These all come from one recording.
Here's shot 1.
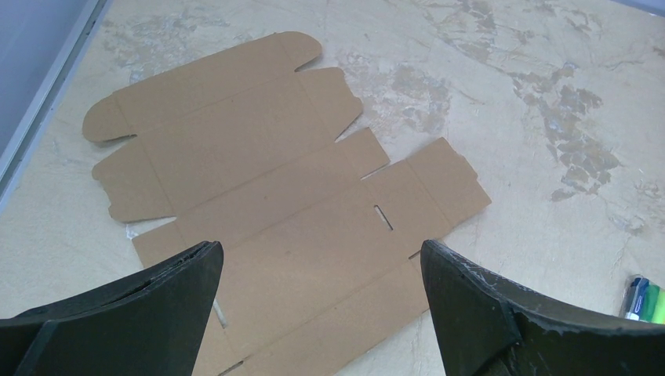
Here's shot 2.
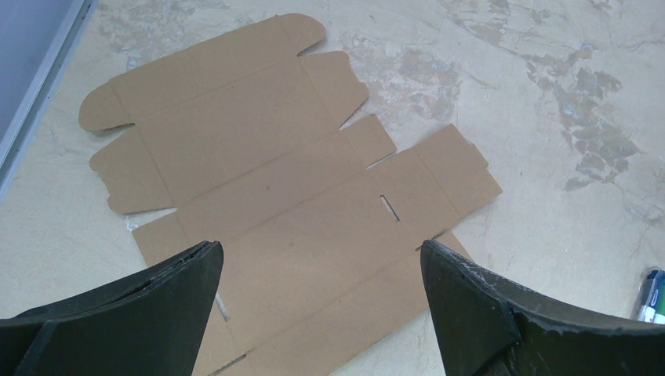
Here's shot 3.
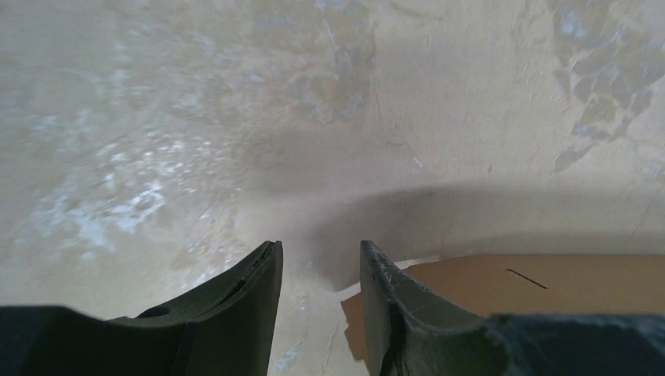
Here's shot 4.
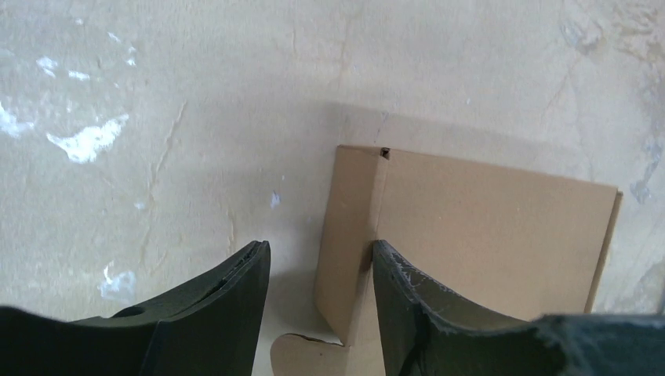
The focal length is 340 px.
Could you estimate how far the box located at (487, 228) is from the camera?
176 millimetres
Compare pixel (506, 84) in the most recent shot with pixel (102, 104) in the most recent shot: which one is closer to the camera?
pixel (102, 104) in the most recent shot
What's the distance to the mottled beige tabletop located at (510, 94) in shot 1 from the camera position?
413 millimetres
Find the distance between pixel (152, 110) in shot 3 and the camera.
183 millimetres
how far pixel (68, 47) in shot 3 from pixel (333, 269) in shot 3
191 millimetres
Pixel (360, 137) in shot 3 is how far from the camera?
209 millimetres
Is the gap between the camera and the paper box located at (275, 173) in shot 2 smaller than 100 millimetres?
nope
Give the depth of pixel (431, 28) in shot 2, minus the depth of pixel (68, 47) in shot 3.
221 millimetres
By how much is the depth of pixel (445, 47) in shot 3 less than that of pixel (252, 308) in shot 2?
83 millimetres
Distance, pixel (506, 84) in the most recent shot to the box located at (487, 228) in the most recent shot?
111 millimetres
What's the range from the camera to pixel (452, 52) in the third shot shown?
210 millimetres
